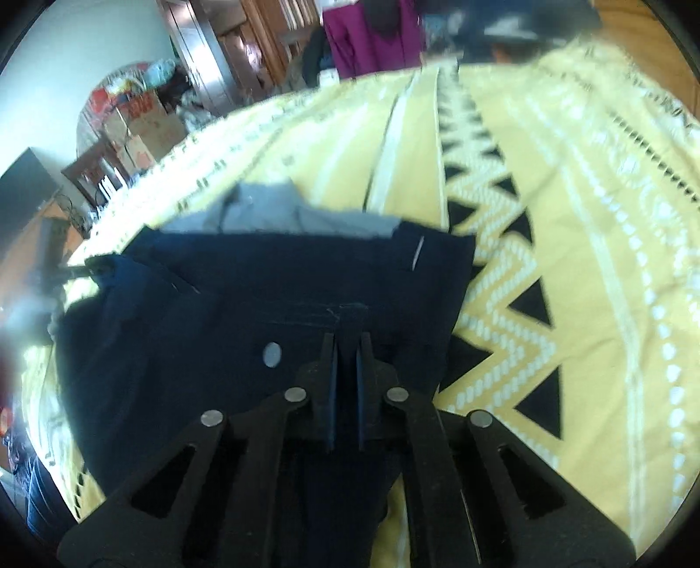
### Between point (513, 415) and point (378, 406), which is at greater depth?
Point (513, 415).

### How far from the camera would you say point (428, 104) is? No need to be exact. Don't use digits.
Four hundred sixty-six millimetres.

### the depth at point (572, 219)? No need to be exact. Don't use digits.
One hundred eighty-nine millimetres.

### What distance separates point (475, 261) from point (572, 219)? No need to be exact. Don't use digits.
One hundred thirty-one millimetres.

